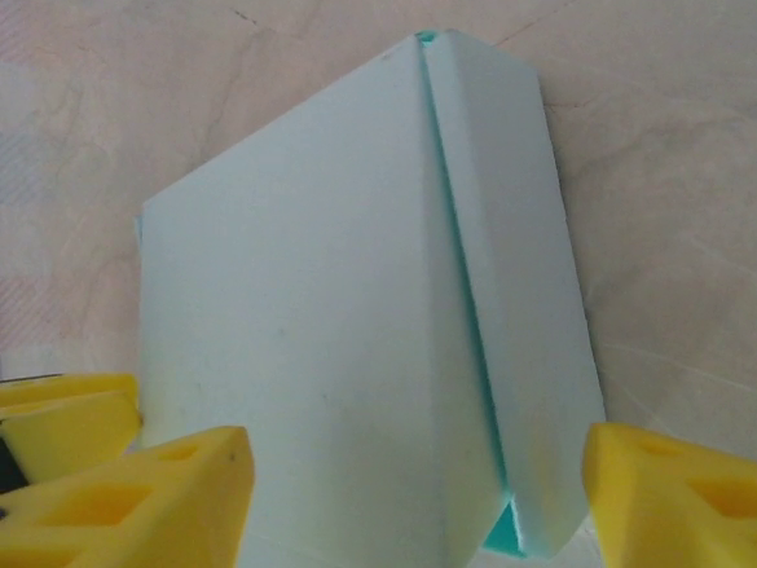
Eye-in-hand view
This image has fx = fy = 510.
axial distance tip to the paper box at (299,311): 3.8 centimeters
the paper box lateral offset from the gripper axis: 2.8 centimeters to the left
